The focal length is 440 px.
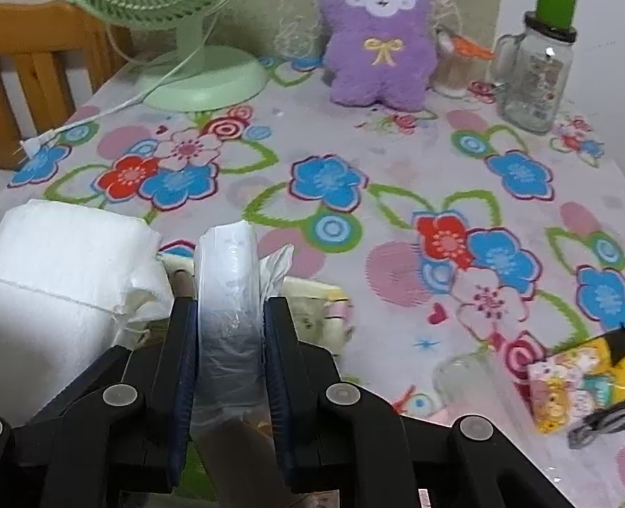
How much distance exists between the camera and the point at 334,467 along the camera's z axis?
73 mm

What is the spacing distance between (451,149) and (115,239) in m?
0.41

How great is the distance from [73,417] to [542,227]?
0.41 meters

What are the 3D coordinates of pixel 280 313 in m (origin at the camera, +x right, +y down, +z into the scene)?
(-0.008, 0.016, 0.115)

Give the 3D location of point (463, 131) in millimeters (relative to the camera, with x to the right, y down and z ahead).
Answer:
(183, -138, 483)

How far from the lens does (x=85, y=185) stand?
0.38 m

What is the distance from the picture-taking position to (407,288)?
1.060ft

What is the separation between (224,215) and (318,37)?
1.198 feet

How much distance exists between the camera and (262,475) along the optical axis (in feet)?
0.34

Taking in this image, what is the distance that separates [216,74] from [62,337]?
46.6 centimetres

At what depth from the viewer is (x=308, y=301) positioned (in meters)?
0.19

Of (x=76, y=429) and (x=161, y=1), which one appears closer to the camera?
(x=76, y=429)

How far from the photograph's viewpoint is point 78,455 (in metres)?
0.06

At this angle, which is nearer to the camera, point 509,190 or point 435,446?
point 435,446

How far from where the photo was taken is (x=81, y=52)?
59.1 centimetres

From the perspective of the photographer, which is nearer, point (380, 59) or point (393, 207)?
point (393, 207)

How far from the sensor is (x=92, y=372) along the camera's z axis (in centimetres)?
10.9
